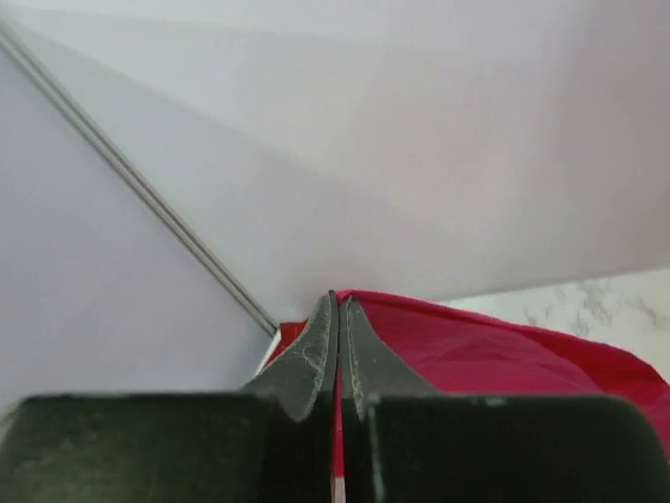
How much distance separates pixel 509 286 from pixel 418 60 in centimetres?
46.0

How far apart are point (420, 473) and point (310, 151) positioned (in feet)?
2.689

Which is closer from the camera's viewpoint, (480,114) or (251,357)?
(480,114)

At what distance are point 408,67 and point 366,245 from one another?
380 millimetres

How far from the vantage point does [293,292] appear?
114.3 centimetres

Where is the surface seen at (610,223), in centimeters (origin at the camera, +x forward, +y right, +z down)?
(71.5, 42.9, -4.3)

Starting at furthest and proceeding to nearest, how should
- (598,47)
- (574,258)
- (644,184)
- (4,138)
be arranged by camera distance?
(4,138) → (574,258) → (644,184) → (598,47)

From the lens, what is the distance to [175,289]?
1.081 metres

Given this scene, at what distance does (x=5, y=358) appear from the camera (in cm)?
80.5

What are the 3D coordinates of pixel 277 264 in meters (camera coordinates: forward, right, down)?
(1.086, -0.131, 0.030)

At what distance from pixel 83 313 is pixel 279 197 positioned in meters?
0.440

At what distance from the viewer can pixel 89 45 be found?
827mm

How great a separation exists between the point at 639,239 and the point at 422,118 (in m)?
0.389

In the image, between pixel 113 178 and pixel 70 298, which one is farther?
pixel 113 178

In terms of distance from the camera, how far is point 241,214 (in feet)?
3.303

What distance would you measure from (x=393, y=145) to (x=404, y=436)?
75.5 centimetres

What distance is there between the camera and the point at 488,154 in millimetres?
708

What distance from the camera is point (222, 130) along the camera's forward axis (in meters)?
0.862

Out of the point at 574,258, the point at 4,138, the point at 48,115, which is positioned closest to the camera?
the point at 574,258

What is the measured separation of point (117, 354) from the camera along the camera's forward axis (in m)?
0.952

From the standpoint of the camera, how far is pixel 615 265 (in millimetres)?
765

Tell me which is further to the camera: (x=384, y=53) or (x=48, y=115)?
(x=48, y=115)

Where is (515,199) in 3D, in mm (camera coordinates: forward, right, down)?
(747, 291, -83)
